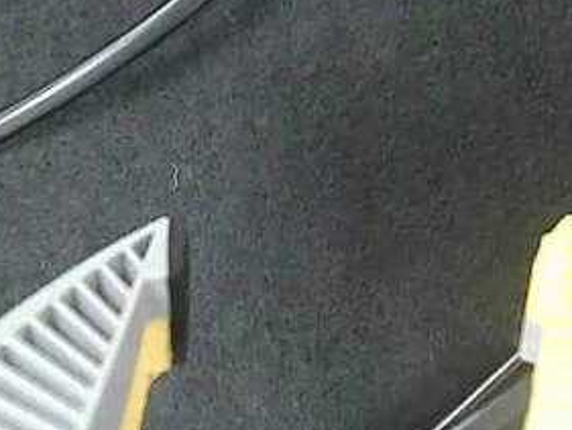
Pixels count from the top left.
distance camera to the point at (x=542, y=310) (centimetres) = 12
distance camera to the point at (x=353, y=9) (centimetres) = 17
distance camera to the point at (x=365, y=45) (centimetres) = 17
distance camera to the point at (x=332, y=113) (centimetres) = 17
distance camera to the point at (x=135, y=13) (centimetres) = 17
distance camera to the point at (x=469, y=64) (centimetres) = 18
